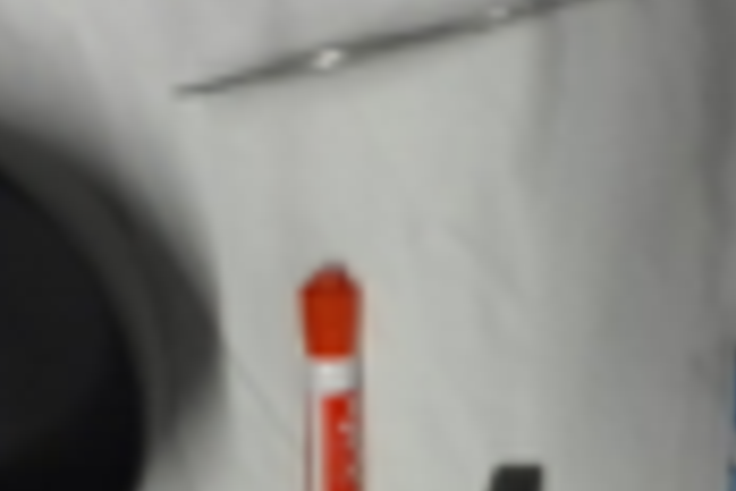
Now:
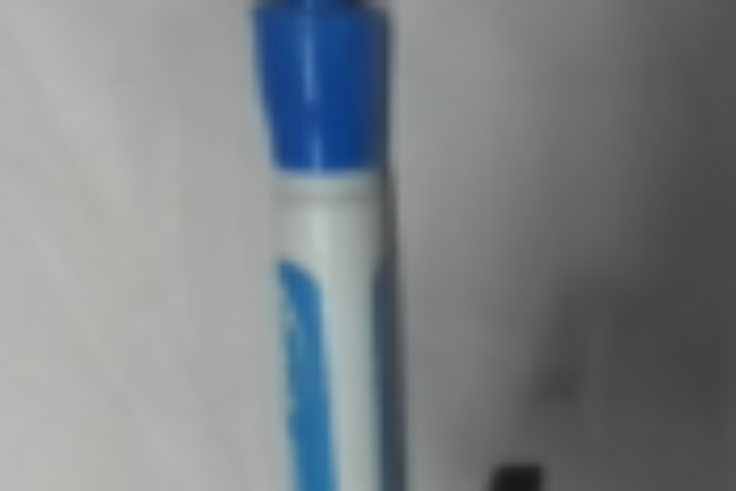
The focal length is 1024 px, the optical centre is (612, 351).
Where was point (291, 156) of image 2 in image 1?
out of view
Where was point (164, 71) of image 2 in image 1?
[679, 384]
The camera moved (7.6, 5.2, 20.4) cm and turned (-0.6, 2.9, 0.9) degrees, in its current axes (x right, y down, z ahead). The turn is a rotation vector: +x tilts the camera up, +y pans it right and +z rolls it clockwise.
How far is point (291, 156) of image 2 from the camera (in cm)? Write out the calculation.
Same point in image 1: out of view, so can't triangulate
Estimated depth ≈ 15.5 cm
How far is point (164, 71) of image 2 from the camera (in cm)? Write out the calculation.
Same point in image 1: (679, 384)
Lens distortion: small
Without the rotation = (679, 384) rotated by (0.6, -2.9, -0.9) degrees = (627, 373)
Disparity in x = 627 − 164 = 463 px
Pixels from centre = 627 − 612 = 15 px
Depth = (focal length × move right − pixels from centre × move ahead) ÷ disparity = (1024 × 7.6 − 15 × 20.4) ÷ 463 = (7782.4 − 306) ÷ 463 = 7476.4 ÷ 463 = 16.1 cm
